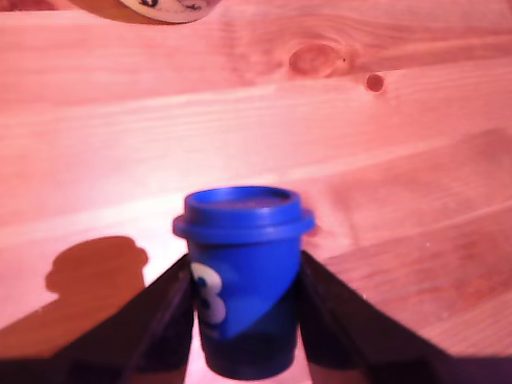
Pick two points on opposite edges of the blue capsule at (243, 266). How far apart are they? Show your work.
Actual span: about 4.9 cm
Edge pixels: (243, 186), (243, 379)
Span in the image = 379 - 186 = 193 px
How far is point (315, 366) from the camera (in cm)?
10.5
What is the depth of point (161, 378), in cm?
9.1
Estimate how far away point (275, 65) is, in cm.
25.2
